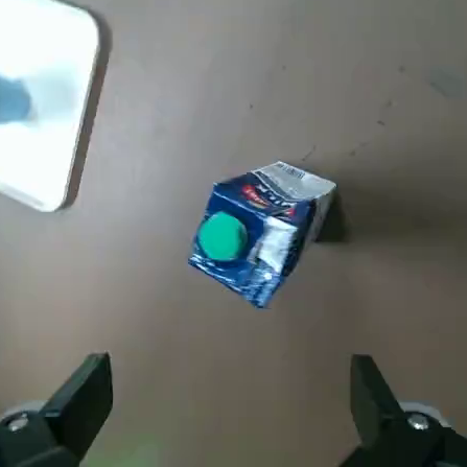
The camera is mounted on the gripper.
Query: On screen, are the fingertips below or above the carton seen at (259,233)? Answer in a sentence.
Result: The fingertips appear below the carton seen at (259,233) in the shot.
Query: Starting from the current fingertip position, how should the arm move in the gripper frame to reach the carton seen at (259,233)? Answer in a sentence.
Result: The end effector reaches the carton seen at (259,233) with its fingertips after moving 0.4 inches right, 1.1 inches up and 5.1 inches forward.
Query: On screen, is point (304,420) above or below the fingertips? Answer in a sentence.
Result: In the photo, point (304,420) is below the fingertips.
